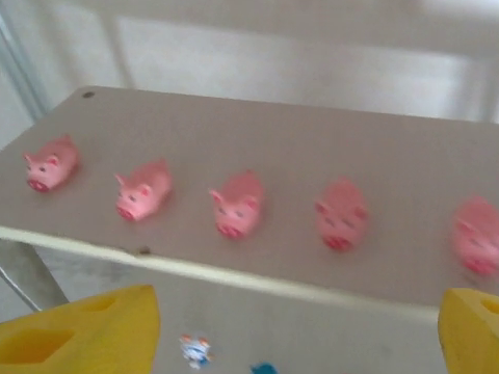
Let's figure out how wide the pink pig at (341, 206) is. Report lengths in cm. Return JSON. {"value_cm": 3.3}
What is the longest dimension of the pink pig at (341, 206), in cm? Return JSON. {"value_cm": 5.0}
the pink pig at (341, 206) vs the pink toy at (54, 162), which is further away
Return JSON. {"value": "pink toy"}
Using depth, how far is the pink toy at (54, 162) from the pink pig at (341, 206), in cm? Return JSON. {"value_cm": 22.9}
